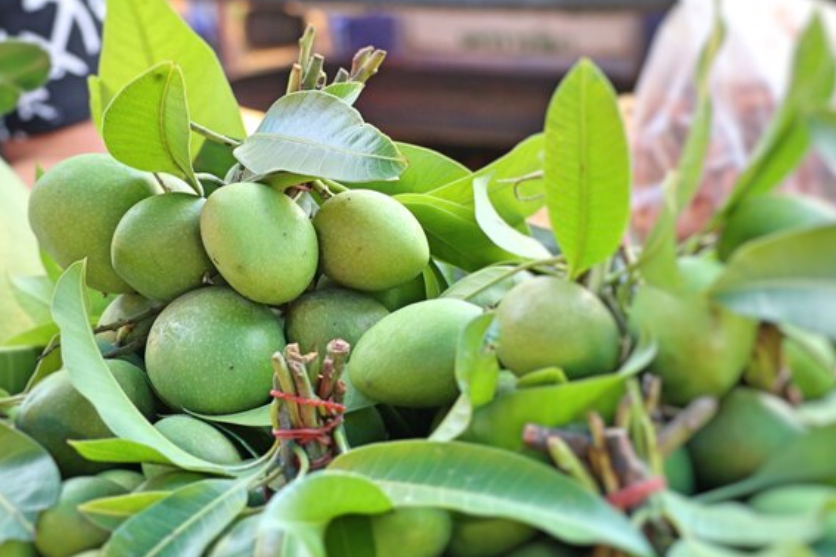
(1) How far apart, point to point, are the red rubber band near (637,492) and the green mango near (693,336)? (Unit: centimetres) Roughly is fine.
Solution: 7
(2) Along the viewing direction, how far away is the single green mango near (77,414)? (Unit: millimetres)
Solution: 765
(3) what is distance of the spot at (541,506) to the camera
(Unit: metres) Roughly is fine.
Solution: 0.61
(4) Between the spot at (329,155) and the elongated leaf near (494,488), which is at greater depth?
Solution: spot at (329,155)
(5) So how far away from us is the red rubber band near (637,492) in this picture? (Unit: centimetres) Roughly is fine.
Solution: 60
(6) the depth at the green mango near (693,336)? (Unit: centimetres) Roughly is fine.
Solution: 63
